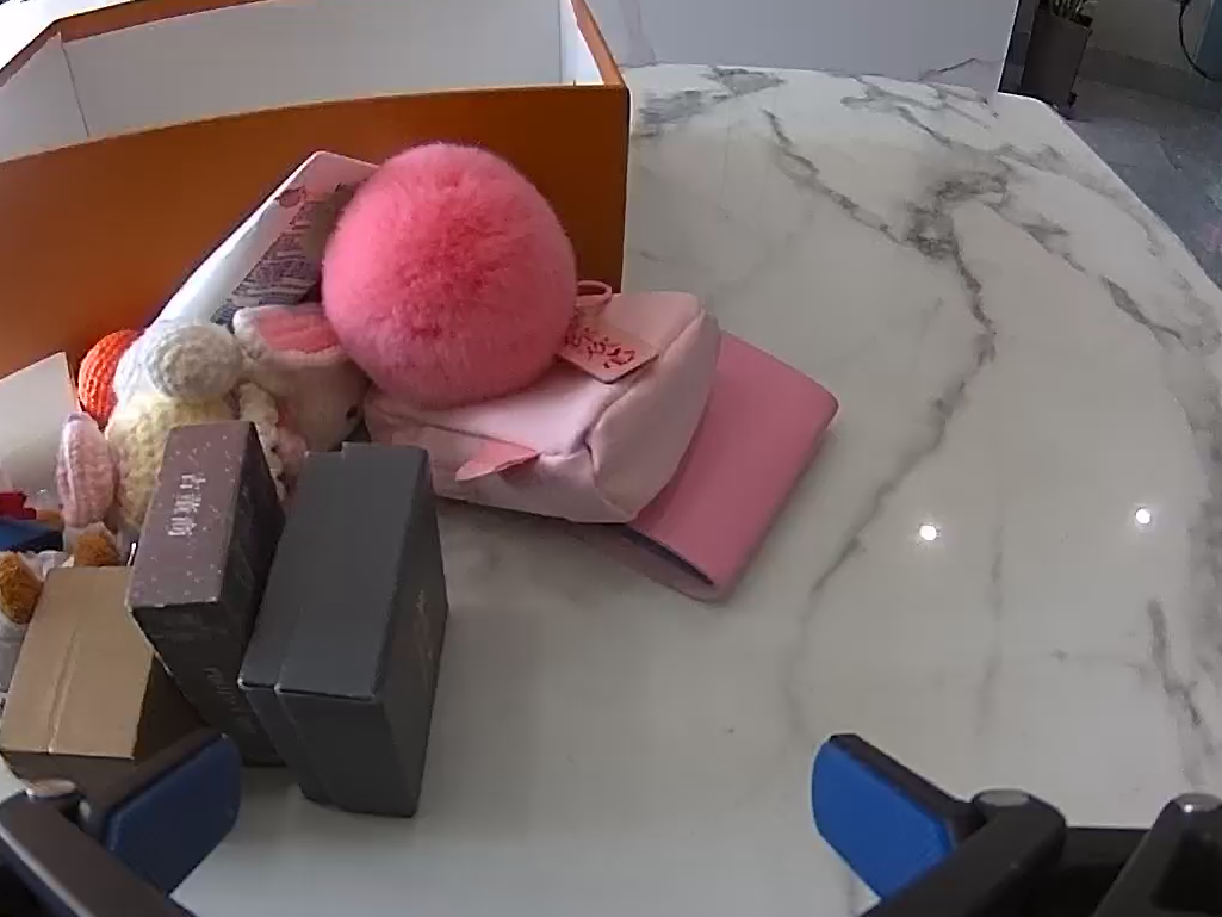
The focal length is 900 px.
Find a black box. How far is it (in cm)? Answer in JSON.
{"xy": [349, 637], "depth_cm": 21.0}
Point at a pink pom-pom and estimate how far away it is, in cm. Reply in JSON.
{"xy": [448, 276], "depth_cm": 25.7}
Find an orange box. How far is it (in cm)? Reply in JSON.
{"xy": [210, 93], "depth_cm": 45.8}
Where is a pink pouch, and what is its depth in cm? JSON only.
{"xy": [581, 448], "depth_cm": 26.8}
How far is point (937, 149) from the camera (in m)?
0.539
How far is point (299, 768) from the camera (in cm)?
23.7
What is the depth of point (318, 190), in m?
0.276
